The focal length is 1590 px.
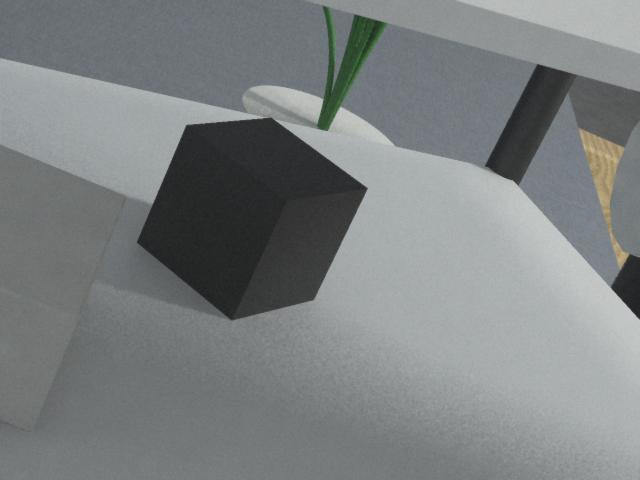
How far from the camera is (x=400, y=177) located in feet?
2.307

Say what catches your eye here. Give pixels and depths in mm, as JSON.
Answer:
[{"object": "block", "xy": [250, 215], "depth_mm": 516}]

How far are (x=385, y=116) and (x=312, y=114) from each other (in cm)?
35.6

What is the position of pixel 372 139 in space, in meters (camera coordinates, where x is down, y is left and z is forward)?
(-0.061, -0.032, 0.972)

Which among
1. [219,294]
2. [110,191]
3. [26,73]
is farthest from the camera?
[26,73]

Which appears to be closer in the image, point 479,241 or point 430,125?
point 479,241

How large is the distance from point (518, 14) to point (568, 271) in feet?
1.209

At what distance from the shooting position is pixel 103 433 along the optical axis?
0.439m

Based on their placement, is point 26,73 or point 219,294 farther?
point 26,73

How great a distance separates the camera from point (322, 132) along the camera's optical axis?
28.02 inches

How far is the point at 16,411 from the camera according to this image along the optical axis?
42.2 centimetres

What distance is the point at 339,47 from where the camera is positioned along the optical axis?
1.427 metres

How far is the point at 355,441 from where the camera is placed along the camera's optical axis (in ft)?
1.611

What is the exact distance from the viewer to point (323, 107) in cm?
95.0

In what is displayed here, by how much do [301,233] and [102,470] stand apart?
13.2 cm

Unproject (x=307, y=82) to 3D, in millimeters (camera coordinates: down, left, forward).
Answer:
(-130, 10, 1310)

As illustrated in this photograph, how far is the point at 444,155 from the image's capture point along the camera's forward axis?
1.294 metres

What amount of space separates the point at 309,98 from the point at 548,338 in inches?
15.86
